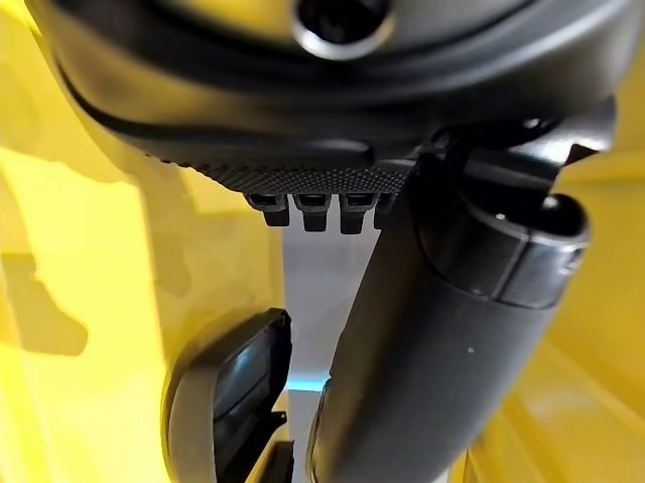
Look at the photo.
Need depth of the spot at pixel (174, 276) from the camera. 20.0cm
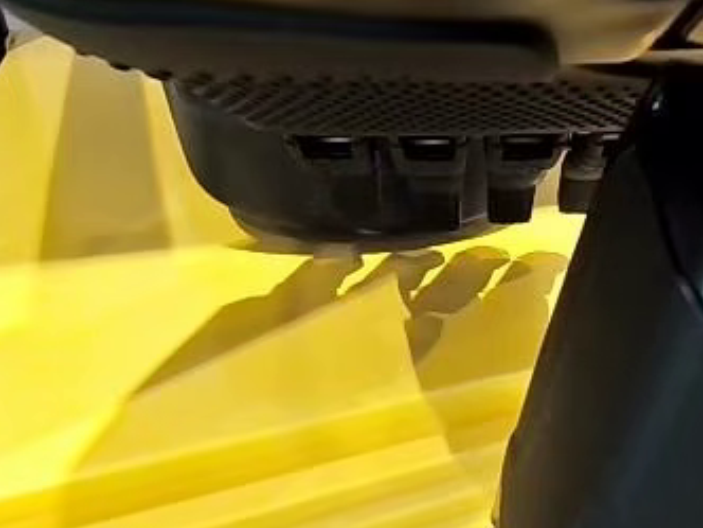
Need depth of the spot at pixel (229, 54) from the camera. 6.7cm
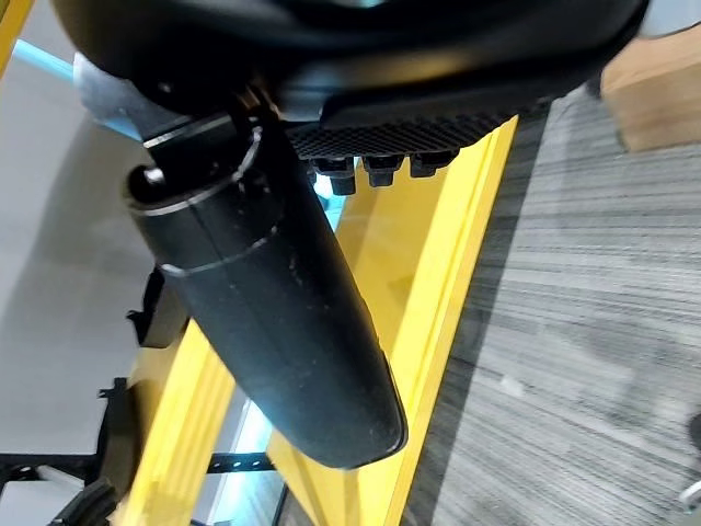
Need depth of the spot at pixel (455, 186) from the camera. 53.9cm
